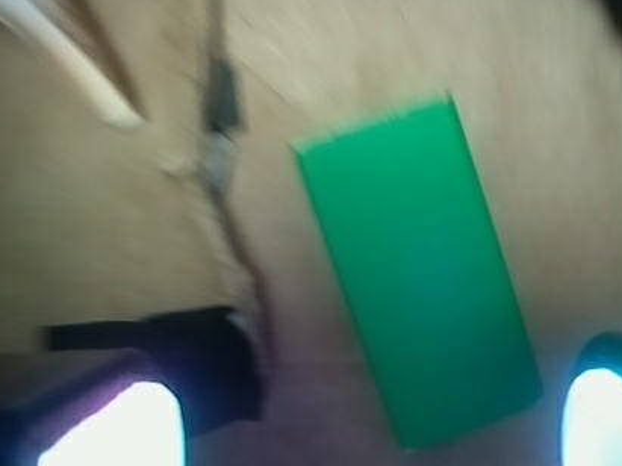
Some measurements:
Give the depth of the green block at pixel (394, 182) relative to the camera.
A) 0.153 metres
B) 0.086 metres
B
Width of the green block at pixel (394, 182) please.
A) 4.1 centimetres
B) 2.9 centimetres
B
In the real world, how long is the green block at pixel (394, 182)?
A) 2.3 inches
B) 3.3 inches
A
